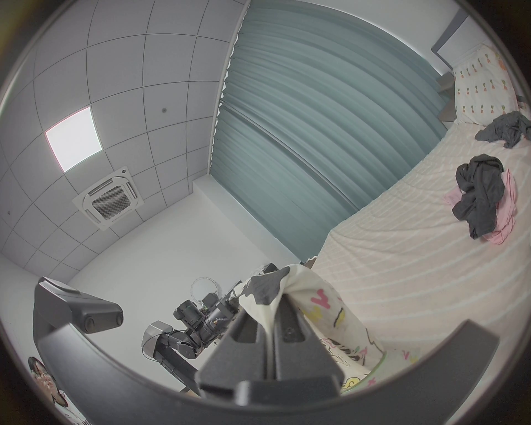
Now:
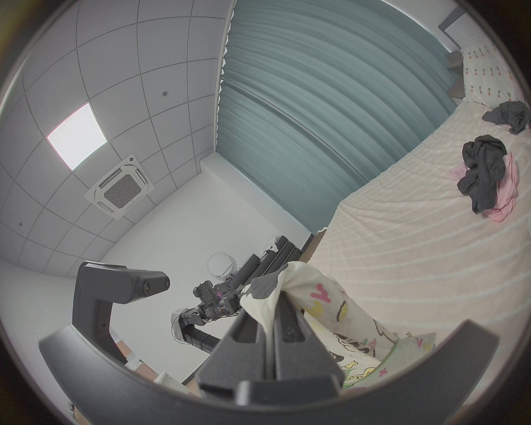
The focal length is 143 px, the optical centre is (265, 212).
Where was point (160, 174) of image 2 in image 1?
[151, 190]
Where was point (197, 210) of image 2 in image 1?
[184, 230]
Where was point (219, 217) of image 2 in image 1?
[206, 240]
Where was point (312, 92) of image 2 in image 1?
[305, 121]
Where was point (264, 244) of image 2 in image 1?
[252, 271]
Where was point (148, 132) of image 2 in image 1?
[143, 146]
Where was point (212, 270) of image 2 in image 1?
[196, 295]
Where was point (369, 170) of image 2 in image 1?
[360, 198]
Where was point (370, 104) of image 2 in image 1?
[361, 133]
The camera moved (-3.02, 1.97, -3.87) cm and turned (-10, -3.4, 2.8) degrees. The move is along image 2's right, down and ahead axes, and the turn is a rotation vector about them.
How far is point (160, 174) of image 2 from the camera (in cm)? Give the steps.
In image 1: (151, 190)
Lens distortion: too large to triangulate
Depth: about 225.0 cm
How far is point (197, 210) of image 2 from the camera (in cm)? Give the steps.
In image 1: (184, 230)
Lens distortion: too large to triangulate
Depth: about 288.4 cm
